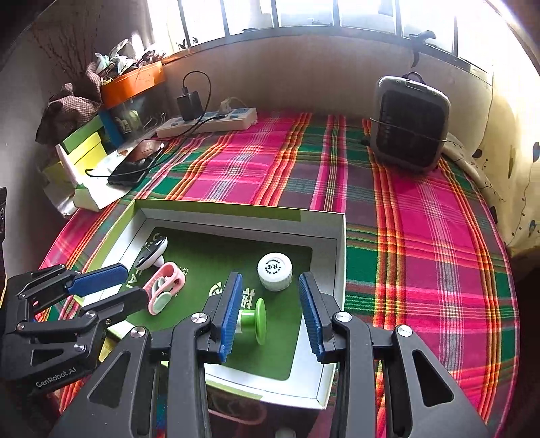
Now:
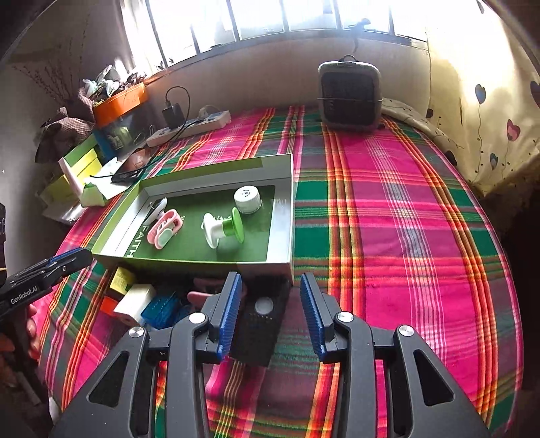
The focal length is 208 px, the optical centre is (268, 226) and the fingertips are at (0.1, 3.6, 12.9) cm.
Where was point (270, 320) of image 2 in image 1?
out of view
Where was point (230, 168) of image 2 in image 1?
[254, 213]
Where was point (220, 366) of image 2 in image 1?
out of view
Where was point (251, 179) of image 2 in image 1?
[282, 230]
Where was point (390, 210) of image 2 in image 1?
[440, 307]
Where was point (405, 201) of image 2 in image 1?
[455, 294]
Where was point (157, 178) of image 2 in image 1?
[157, 200]
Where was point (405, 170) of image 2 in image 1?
[459, 243]
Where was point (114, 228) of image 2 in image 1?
[103, 261]
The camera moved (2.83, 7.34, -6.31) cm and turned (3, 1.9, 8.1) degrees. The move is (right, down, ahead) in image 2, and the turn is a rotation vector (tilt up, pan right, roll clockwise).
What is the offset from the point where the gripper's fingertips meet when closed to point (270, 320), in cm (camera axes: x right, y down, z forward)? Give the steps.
Match in image 1: out of view, so can't triangulate
Estimated depth ≈ 12.5 cm
Right of the camera ≈ 0.1 cm
Down from the camera ≈ 6.1 cm
Offset = (right, down, depth) - fingertips = (0.1, 6.1, 12.5) - (0.1, 3.6, 12.9) = (0.0, 2.5, -0.4) cm
Would closing now pinch that exact spot? no
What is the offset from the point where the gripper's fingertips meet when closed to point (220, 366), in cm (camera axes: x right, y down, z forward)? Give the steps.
Match in image 1: out of view, so can't triangulate
Estimated depth ≈ 12.5 cm
Right of the camera ≈ -3.6 cm
Down from the camera ≈ 10.4 cm
Offset = (right, down, depth) - fingertips = (-3.6, 10.4, 12.5) - (0.1, 3.6, 12.9) = (-3.7, 6.8, -0.4) cm
Would closing now pinch that exact spot? no
